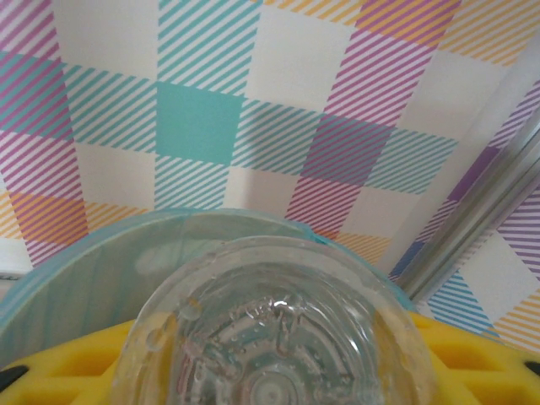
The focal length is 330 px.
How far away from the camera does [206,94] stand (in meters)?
0.339

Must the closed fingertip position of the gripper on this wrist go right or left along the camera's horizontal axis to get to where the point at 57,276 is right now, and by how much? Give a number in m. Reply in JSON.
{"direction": "left", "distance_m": 0.123}

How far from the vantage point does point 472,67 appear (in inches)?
13.26

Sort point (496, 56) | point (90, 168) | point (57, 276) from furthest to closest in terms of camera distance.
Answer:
point (90, 168), point (496, 56), point (57, 276)

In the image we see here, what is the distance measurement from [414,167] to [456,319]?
24.4 centimetres

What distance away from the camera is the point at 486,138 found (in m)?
0.396

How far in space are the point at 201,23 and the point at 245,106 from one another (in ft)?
0.292

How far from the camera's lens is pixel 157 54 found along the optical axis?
31.0 centimetres

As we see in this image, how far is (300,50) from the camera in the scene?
1.036 ft

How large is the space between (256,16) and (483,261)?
1.398 ft

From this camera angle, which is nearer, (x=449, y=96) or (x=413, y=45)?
(x=413, y=45)

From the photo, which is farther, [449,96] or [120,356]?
[449,96]

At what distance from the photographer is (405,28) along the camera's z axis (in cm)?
30.8

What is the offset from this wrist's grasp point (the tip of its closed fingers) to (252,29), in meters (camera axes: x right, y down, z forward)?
(-0.014, -0.194, 0.208)

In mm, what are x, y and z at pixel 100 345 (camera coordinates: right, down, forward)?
(-36, 31, 71)

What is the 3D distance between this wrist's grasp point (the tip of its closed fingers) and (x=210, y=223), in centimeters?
17.6

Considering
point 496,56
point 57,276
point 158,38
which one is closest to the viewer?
point 57,276

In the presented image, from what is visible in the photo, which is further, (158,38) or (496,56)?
(496,56)

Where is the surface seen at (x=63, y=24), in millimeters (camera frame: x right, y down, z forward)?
(-178, -158, 289)

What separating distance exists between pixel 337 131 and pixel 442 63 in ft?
0.400

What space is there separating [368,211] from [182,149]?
263 mm

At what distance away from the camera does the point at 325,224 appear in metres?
0.476

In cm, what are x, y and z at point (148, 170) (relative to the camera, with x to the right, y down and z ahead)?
(-14.1, -4.0, 39.5)

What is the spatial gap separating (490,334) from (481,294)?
5.2 cm

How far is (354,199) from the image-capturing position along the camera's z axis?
44.7cm

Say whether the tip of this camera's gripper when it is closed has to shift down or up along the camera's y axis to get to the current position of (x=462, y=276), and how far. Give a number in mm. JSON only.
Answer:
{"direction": "down", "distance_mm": 72}

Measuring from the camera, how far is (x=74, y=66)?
1.026 ft
